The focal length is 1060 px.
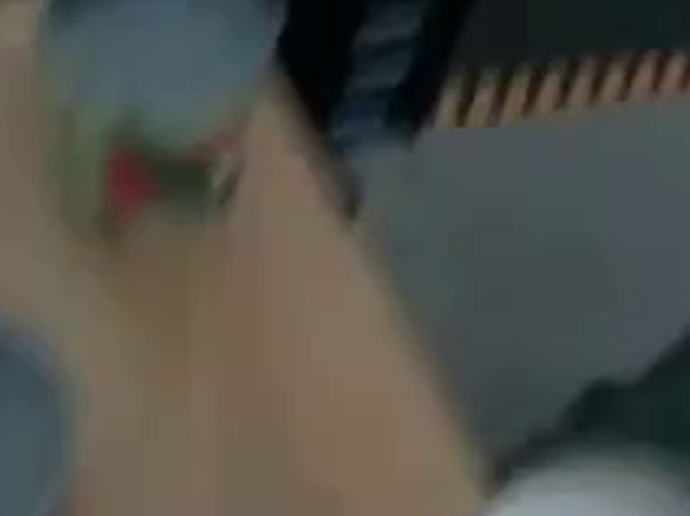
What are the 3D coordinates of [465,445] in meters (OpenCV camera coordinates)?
(0.033, 0.053, 0.293)

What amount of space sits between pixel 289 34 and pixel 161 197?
0.393 meters

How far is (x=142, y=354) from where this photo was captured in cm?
28.8

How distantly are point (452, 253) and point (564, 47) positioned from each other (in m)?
0.443

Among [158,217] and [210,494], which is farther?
[158,217]

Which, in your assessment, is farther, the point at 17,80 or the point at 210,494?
the point at 17,80

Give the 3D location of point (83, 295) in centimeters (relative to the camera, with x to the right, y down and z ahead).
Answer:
(-7.4, 1.1, 29.5)

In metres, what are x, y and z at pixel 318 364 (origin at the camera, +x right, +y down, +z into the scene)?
(-0.008, 0.030, 0.298)

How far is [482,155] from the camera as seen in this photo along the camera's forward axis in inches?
60.06

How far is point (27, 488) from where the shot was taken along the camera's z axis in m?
0.213

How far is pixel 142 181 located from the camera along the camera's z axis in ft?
0.970

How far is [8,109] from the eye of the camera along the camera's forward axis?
12.89 inches

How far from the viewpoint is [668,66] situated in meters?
1.698

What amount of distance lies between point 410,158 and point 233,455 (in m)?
1.236

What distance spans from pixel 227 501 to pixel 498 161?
4.239ft

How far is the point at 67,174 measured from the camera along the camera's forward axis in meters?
0.297

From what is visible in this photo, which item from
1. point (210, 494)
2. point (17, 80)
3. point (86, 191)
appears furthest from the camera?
point (17, 80)

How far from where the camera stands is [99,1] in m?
0.290

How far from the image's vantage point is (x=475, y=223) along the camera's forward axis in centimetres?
145.0

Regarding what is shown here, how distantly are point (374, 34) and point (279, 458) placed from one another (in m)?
0.469

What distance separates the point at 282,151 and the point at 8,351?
0.441ft

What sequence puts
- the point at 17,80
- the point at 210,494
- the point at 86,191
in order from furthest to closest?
the point at 17,80 > the point at 86,191 > the point at 210,494
